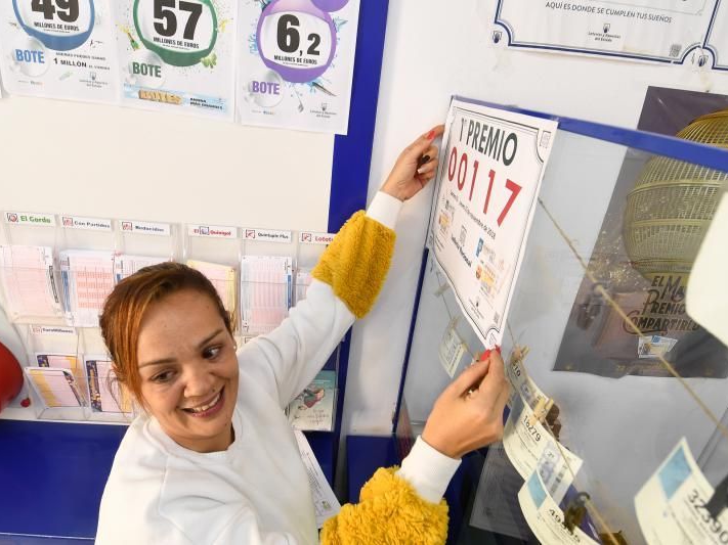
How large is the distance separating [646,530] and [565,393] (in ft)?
1.34

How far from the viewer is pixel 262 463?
87 centimetres

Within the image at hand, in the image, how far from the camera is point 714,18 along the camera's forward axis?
3.01 ft

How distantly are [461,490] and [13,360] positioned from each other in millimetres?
1151

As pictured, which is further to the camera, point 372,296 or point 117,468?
point 372,296

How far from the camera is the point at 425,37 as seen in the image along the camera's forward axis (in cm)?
92

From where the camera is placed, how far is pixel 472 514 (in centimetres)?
93

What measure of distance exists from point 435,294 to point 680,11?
29.5 inches

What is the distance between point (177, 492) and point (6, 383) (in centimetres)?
76

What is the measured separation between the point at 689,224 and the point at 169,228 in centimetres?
99

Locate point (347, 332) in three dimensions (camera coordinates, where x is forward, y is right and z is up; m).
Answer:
(1.17, -0.04, -0.16)

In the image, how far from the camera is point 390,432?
1.36 meters

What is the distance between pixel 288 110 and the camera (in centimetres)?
95

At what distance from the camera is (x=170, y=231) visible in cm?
106

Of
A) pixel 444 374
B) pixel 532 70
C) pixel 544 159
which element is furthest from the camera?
pixel 444 374

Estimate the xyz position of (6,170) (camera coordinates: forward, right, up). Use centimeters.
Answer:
(99, -79, 23)

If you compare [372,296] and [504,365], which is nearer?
[504,365]

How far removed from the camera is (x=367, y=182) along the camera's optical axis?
102cm

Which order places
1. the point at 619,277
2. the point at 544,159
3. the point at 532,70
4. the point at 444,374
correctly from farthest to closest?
the point at 444,374 > the point at 532,70 > the point at 619,277 > the point at 544,159

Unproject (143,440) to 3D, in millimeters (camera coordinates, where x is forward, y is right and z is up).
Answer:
(755, -369, -281)

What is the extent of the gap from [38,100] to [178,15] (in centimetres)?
35

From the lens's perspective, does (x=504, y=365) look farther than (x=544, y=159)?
Yes

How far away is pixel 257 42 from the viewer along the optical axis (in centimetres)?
90
